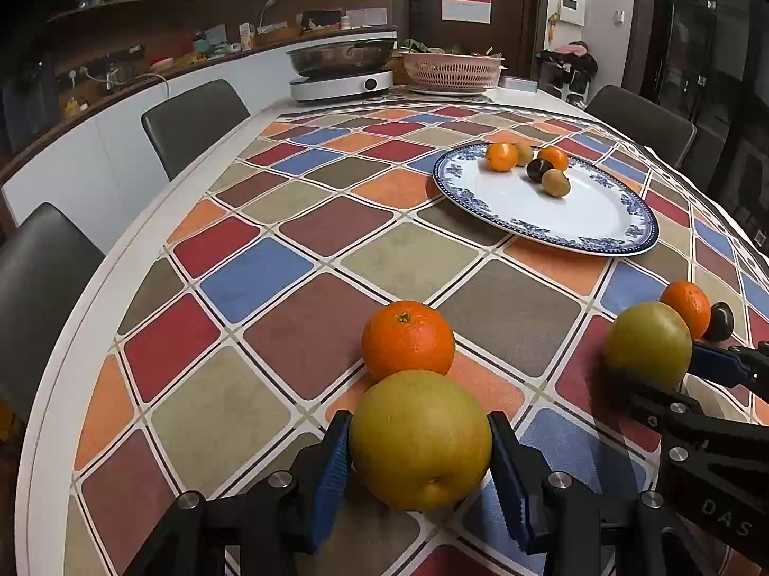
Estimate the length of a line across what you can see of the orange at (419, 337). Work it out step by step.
Physical size ≈ 3.9 cm
Opposite edges: (360, 344), (453, 334)
Size in the image = √((453 − 360)² + (344 − 334)²) = 94 px
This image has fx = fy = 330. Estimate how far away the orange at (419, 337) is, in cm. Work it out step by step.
Depth = focal length × physical size / size in the image = 330 × 3.9 / 94 = 13.7 cm
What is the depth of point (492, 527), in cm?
10.9
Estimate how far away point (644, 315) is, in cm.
12.6
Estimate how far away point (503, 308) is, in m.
0.178
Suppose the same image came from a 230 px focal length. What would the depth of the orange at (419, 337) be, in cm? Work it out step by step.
Depth = focal length × physical size / size in the image = 230 × 3.9 / 94 = 9.5 cm
